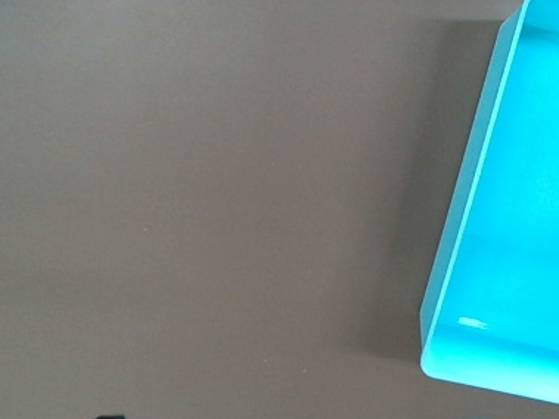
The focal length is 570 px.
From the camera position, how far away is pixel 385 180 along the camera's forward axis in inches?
21.45

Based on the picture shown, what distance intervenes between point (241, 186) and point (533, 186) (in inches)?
11.10

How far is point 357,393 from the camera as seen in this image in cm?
59.2

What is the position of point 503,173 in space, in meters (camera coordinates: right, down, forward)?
(0.214, -0.035, 0.528)

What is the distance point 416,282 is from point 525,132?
179 millimetres

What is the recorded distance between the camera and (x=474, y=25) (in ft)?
1.663

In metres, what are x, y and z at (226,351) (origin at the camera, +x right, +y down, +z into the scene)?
(-0.055, 0.149, 0.601)

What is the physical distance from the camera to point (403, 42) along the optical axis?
518mm

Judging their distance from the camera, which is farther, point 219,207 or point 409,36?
point 219,207

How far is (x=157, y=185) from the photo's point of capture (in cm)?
57.3

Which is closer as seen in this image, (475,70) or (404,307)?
(475,70)

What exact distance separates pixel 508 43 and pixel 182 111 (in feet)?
0.981

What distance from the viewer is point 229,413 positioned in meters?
0.615

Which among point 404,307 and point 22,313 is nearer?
point 404,307

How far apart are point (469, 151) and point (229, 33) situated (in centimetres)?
24.4

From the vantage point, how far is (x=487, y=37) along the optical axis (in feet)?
1.665

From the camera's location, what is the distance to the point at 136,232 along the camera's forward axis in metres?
0.586

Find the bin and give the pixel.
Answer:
[469, 214]
